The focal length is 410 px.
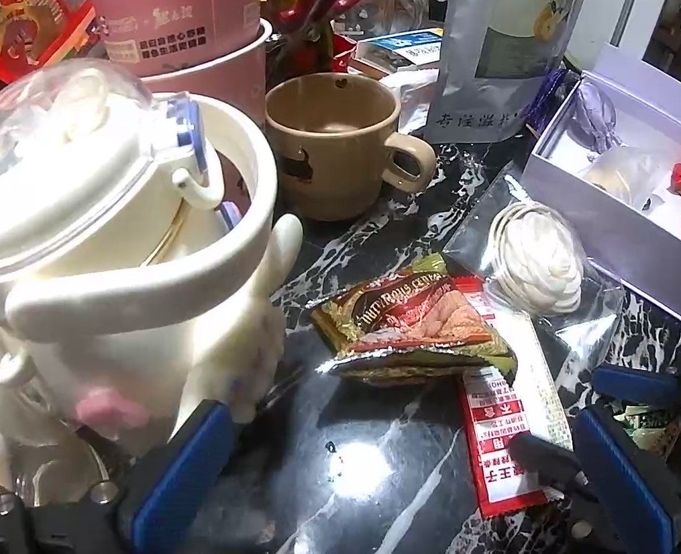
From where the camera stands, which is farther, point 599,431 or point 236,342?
point 236,342

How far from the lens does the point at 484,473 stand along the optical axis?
168 millimetres

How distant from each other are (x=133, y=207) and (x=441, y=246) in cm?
20.8

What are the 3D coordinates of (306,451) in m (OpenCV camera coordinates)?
(-0.018, 0.083, 0.184)

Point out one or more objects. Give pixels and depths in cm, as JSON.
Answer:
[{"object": "brown mug", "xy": [334, 146], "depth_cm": 21.5}]

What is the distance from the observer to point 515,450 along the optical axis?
16.5 cm

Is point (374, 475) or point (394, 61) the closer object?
point (374, 475)

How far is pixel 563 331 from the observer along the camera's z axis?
8.71 inches

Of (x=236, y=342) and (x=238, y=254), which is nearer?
(x=238, y=254)

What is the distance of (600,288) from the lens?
24.0 centimetres

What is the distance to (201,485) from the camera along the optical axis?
0.087 meters

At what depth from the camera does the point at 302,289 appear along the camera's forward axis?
242 millimetres

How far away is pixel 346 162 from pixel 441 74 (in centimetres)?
11.7

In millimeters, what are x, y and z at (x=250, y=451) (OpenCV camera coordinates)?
(-46, 83, 184)

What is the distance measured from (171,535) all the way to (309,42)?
0.321 metres

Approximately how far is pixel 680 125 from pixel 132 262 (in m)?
0.467

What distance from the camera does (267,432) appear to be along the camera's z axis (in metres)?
0.190

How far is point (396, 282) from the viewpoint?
200 millimetres
